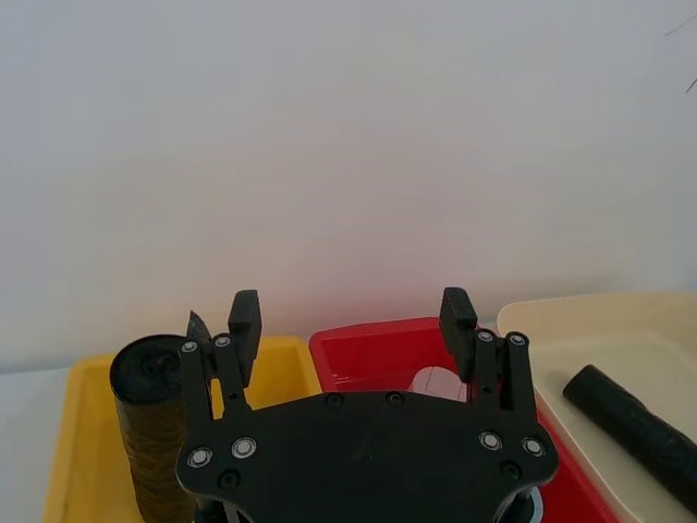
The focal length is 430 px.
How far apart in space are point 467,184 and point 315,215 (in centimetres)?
15.1

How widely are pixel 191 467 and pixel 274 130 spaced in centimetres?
28.5

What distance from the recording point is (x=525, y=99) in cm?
38.0

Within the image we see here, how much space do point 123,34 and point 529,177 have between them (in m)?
0.372

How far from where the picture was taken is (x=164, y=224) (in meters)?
0.369

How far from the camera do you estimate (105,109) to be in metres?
0.306

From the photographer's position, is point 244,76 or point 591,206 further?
point 591,206

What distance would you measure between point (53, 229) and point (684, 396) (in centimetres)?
70.9

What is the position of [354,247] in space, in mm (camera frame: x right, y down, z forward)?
(7, -15, 424)

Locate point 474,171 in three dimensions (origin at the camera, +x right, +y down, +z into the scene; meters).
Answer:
(0.121, -0.087, 0.407)

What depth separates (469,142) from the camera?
0.386 m

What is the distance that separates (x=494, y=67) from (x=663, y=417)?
0.450 meters

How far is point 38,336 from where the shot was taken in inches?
15.75

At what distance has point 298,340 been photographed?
1.344ft

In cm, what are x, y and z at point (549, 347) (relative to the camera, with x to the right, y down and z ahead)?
(25.9, 10.7, 54.6)

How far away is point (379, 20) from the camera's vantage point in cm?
31.3

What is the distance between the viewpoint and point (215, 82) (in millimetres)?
310

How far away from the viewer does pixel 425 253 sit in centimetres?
45.3

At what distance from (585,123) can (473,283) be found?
20.3cm

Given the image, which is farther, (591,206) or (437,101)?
(591,206)

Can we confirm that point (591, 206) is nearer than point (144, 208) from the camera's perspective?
No
